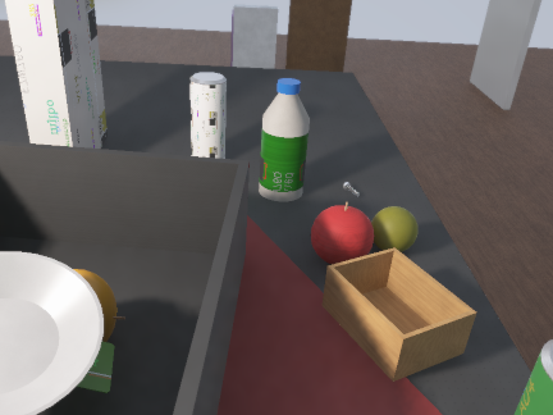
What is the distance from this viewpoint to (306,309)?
571 millimetres

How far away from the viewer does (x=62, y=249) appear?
633 millimetres

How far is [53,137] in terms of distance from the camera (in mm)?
737

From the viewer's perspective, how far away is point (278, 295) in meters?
0.589

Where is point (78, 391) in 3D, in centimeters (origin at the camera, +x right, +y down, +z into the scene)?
(-16.5, 15.3, 45.2)

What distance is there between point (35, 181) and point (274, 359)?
33.1 cm

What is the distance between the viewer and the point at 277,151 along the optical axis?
0.745 metres

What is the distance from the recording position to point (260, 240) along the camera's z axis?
68.3cm

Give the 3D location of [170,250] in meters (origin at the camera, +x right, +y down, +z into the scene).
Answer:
(-0.124, 0.050, 0.645)

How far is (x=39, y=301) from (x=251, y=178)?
18.05 inches

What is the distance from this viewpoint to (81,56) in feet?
2.551

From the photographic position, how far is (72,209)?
625 mm

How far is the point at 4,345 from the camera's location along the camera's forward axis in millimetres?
388

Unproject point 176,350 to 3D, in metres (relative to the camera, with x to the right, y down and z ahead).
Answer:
(-0.092, 0.131, 0.502)
